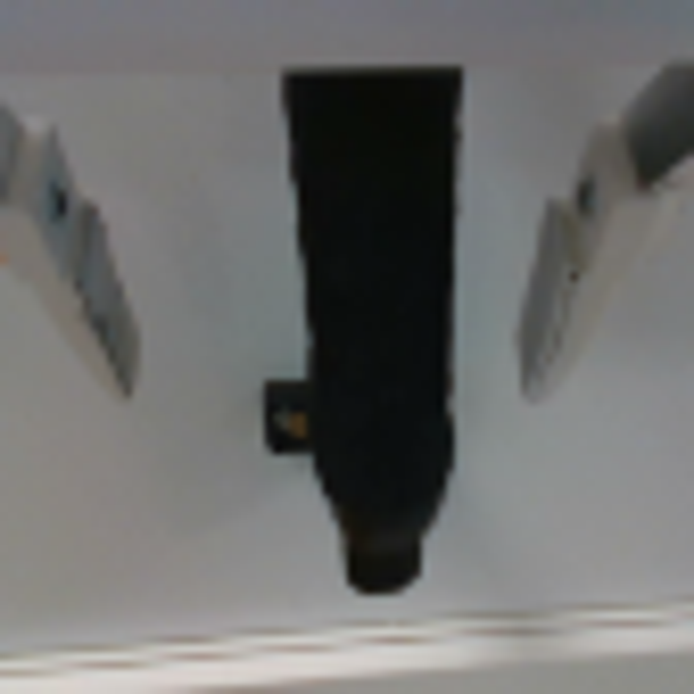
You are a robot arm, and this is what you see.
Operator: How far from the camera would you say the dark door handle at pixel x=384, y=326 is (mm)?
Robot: About 163 mm from the camera.
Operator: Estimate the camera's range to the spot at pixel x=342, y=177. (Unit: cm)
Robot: Somewhere near 14.9 cm.
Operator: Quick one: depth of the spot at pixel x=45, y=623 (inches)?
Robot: About 11.6 in.
